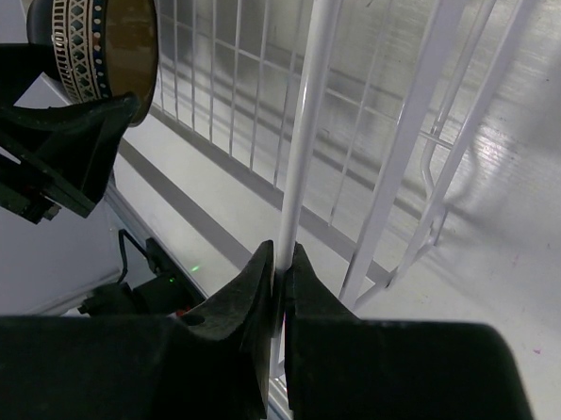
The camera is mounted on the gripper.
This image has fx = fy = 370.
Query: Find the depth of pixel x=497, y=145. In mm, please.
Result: 184 millimeters
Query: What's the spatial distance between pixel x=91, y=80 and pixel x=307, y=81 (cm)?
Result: 20.1 centimeters
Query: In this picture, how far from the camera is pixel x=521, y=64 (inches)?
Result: 6.4 inches
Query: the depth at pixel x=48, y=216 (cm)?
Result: 21.7 centimeters
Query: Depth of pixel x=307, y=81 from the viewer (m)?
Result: 0.071 meters
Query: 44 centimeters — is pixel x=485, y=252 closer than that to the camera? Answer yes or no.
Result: Yes
